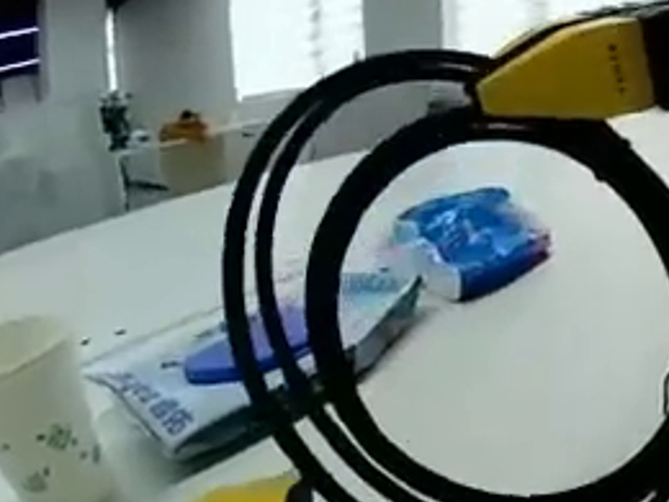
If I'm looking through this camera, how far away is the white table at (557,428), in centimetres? approx. 23.0cm
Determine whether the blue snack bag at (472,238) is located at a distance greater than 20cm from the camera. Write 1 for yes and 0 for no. 1
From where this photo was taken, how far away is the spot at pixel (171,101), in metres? approx. 5.769m
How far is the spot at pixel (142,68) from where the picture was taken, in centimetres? approx. 621.6cm
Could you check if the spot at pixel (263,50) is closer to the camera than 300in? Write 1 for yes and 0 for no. 1
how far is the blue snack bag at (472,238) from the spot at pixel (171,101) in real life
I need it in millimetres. approx. 5932mm
